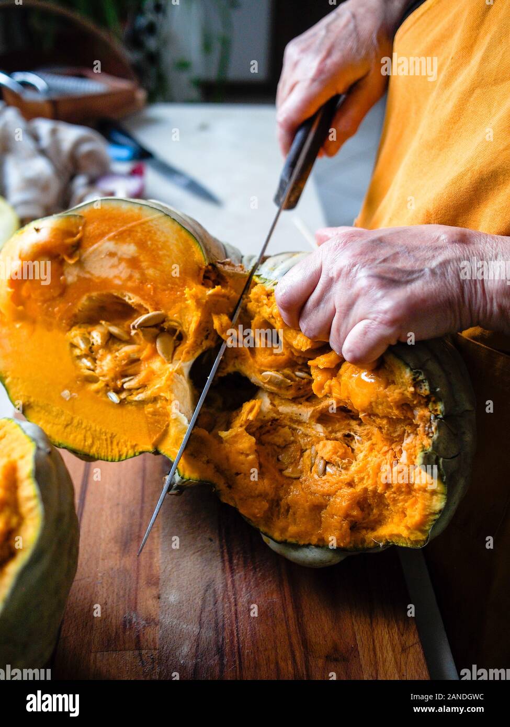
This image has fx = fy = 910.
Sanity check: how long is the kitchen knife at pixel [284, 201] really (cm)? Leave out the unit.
32.1
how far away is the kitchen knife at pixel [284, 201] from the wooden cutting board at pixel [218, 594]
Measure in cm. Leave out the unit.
23.5
